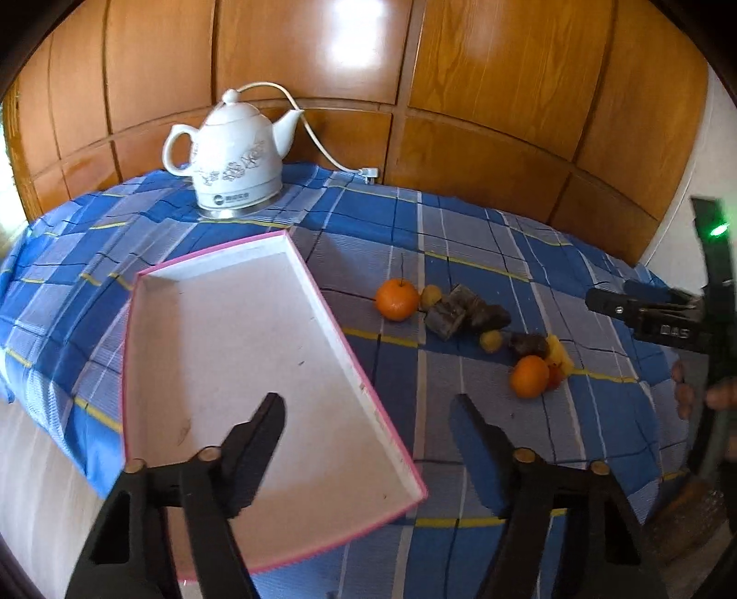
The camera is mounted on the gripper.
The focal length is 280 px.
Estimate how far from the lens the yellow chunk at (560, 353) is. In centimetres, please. about 24.6 cm
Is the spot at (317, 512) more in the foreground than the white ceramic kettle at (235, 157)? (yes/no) yes
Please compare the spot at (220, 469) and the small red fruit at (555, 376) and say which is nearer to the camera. the spot at (220, 469)
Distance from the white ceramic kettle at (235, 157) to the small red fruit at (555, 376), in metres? about 0.474 m
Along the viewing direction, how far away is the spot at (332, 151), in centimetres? about 48.8 cm
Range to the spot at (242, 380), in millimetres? about 211 mm
